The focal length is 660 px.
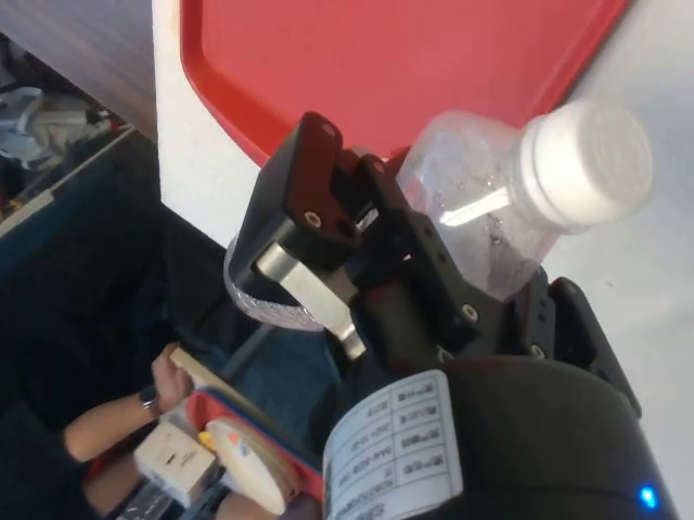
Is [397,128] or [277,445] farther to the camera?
[277,445]

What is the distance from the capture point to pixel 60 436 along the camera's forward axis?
1.32 m

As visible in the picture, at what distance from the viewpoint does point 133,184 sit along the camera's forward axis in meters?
1.88

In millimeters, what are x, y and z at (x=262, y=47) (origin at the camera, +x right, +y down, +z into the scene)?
(-61, -162, 475)

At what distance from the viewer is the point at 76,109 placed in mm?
2158

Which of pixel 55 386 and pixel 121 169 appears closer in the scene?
pixel 55 386

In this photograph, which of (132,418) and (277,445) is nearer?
(277,445)

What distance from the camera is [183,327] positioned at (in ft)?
5.12

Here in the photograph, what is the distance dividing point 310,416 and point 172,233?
0.63 m

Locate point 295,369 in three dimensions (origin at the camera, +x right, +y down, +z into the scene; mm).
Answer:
(-241, 442, 2979)

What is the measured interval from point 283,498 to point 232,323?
1.793 feet

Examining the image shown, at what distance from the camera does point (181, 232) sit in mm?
1507

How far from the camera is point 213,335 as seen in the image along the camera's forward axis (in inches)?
69.67

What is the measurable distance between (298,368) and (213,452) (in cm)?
152.0

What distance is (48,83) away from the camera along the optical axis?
2.14 m

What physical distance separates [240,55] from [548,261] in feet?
0.89

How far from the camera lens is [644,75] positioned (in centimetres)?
33.6
